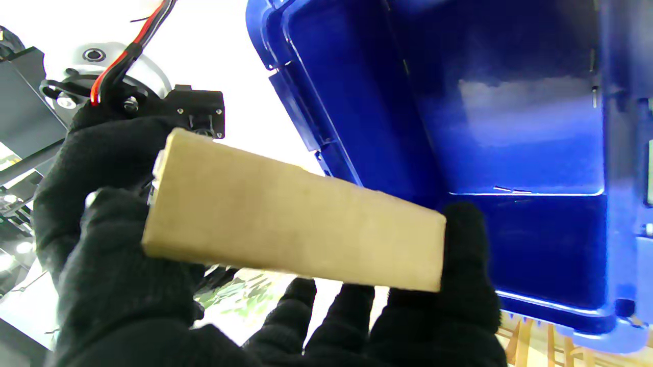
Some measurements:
Q1. Tell me how far into the scene the package at pixel (291, 221) sits, measured from the camera.
A1. Around 0.075 meters

Q2. Tell me how far into the scene the spot at (564, 323) sits, measured from the camera.
A2. Around 0.200 meters

Q3. Tell me how far into the scene the spot at (518, 249) sits, measured from the camera.
A3. Around 0.259 meters

Q4. Tell me how far into the scene the spot at (617, 294) sits, measured from the camera.
A4. Around 0.173 meters

Q5. Tell me how far into the scene the spot at (275, 250) sits, measured from the camera.
A5. Around 0.073 meters

Q6. Tell me how far into the scene the spot at (393, 329) sits, measured from the camera.
A6. Around 0.100 meters

Q7. Quick sanity check: the spot at (78, 69) more than 0.09 meters out from the camera? (yes/no)
A7. Yes

